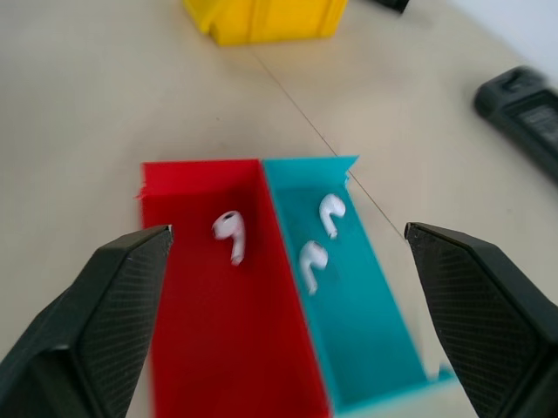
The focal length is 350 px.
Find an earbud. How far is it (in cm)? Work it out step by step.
Position in the image: (312, 252)
Endpoints: (304, 281), (319, 243)
Apparent size = sqrt((319 - 304)^2 + (281 - 243)^2) = 41 px
Actual size: about 3.1 cm
Distance = focal length * actual size / apparent size = 350 * 3.1 / 41 = 26.5 cm
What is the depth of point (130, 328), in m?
0.07
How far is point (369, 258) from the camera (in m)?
0.28
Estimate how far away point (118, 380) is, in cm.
6.7
